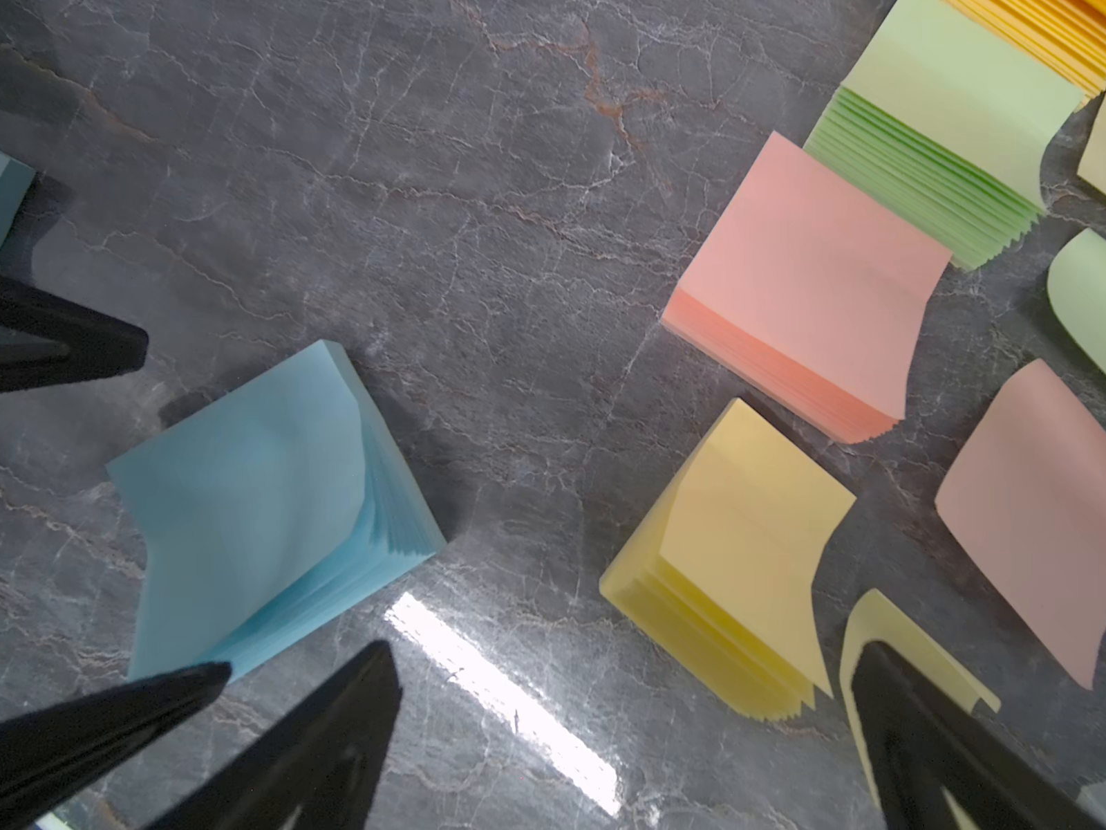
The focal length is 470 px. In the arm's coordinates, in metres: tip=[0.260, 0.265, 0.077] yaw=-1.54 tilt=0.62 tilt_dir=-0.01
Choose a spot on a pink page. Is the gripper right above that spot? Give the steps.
Pink page: at (1048, 508)
Spot straight below the gripper: (622, 619)
Gap right in the image ≈ 0.153 m
Gap up in the image ≈ 0.027 m
Image right, in the arm's axes = (cos(yaw), sin(yaw)) = (cos(-1.54), sin(-1.54)) = (0.031, -1.000)
Image up, in the arm's axes = (-sin(yaw), cos(yaw)) = (1.000, 0.031)
Move = gap right × image right + gap up × image up = 0.153 × (0.031, -1.000) + 0.027 × (1.000, 0.031) = (0.032, -0.152) m
Goal = tip + move = (0.260, 0.265) + (0.032, -0.152) = (0.292, 0.113) m
Length of the move = √(0.032² + (-0.152)²) = 0.155 m
Lined up (within 0.02 m)? 0.155 ≥ 0.02, so no
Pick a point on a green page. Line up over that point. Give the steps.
Green page: at (960, 84)
Spot straight below the gripper: (622, 619)
Gap right in the image ≈ 0.129 m
Gap up in the image ≈ 0.177 m
Image right, in the arm's axes = (cos(yaw), sin(yaw)) = (cos(-1.54), sin(-1.54)) = (0.031, -1.000)
Image up, in the arm's axes = (-sin(yaw), cos(yaw)) = (1.000, 0.031)
Move = gap right × image right + gap up × image up = 0.129 × (0.031, -1.000) + 0.177 × (1.000, 0.031) = (0.181, -0.124) m
Goal = tip + move = (0.260, 0.265) + (0.181, -0.124) = (0.441, 0.141) m
Length of the move = √(0.181² + (-0.124)²) = 0.219 m
Lined up before the move (within 0.02 m)? 0.219 ≥ 0.02, so no
